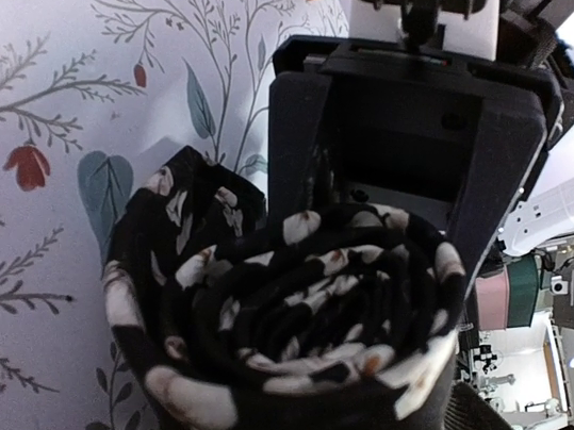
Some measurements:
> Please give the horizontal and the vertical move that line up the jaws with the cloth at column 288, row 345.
0.009 metres to the left, then 0.040 metres up.
